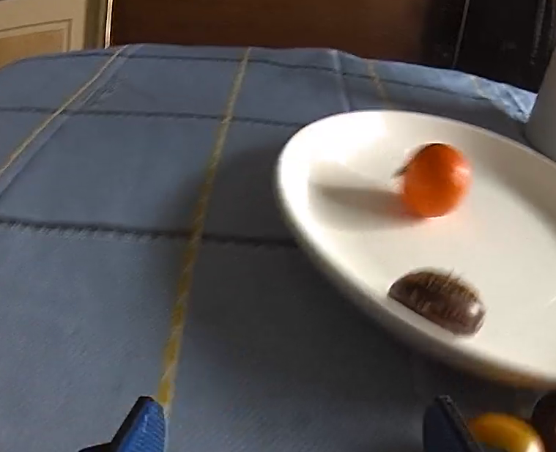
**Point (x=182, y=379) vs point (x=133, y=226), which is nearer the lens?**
Point (x=182, y=379)

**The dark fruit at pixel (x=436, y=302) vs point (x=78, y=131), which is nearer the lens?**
The dark fruit at pixel (x=436, y=302)

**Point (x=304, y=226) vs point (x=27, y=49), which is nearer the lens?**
Point (x=304, y=226)

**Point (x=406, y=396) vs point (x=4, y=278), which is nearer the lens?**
Point (x=406, y=396)

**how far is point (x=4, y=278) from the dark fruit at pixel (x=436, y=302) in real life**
21.2 centimeters

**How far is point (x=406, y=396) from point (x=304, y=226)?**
8.6 centimeters

